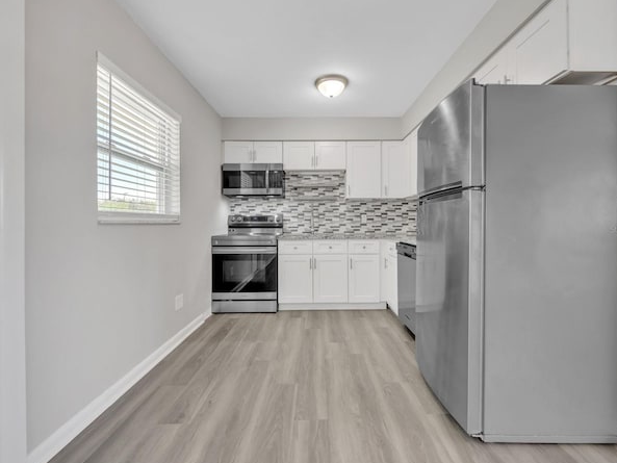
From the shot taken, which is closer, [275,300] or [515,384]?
[515,384]

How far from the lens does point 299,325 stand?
11.3 feet

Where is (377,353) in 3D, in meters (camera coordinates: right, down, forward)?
(0.55, 0.97, 2.67)

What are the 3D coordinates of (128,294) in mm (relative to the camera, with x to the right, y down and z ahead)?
(-1148, 404, 2164)

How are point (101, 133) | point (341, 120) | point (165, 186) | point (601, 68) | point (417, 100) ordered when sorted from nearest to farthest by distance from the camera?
point (601, 68) → point (101, 133) → point (165, 186) → point (417, 100) → point (341, 120)

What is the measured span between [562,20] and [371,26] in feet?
3.79

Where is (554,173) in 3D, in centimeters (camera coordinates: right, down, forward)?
(114, -27, 153)

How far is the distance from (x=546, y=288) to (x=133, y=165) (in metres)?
2.53

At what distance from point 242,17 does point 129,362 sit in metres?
2.35

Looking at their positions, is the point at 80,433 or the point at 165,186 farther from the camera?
the point at 165,186

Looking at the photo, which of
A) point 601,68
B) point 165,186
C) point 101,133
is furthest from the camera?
point 165,186

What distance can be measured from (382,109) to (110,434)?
3.84m

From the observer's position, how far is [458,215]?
5.38ft

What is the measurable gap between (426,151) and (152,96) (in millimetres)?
1974

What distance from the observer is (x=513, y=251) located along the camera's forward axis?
1.54 m

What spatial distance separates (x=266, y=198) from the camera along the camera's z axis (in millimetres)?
4421

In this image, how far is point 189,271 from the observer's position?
3.24 meters

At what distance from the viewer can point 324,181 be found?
4.51 meters

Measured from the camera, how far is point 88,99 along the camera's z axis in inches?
70.8

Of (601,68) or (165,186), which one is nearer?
(601,68)

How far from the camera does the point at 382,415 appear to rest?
179cm

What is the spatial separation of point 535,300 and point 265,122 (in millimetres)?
3582

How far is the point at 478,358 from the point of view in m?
1.55
